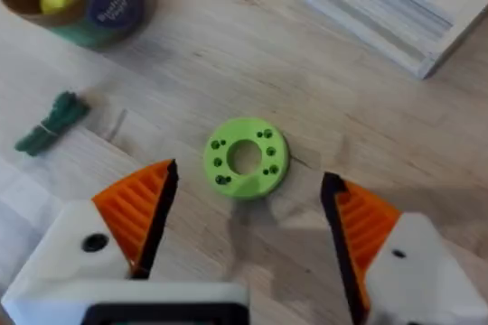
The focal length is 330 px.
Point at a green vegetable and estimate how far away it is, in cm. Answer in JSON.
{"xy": [50, 122], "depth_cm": 40.6}
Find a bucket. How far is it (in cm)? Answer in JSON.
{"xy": [86, 18], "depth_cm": 35.6}
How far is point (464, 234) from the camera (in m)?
0.306
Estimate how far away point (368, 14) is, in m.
0.345
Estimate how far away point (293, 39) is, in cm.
37.4
